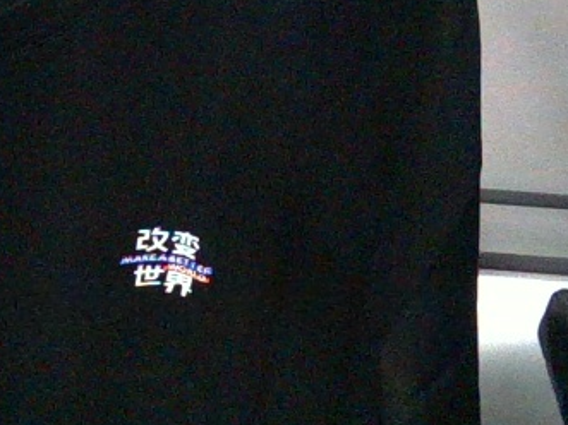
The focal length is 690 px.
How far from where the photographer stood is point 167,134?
11.45 inches

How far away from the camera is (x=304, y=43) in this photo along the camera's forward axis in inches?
10.54

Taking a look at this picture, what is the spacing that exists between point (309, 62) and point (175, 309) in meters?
0.143

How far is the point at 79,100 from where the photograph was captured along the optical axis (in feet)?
0.896

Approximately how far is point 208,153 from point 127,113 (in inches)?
1.55

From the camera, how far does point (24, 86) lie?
0.269 meters

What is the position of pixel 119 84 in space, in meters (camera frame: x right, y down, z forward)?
(-0.067, -0.052, 0.273)

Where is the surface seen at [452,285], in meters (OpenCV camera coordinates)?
(0.075, 0.033, 0.325)

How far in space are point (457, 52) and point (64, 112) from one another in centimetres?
16.0

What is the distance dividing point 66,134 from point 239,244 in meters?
0.097

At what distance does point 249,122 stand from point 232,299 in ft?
0.319

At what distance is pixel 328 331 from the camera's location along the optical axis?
1.183 ft

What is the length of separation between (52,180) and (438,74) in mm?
169

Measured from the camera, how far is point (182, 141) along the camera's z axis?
29.3 cm

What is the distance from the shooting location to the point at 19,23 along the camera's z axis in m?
0.254

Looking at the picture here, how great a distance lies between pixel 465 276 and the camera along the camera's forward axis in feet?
1.061

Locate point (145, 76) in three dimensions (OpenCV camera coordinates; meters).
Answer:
(-0.057, -0.056, 0.273)

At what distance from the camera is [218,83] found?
278 mm
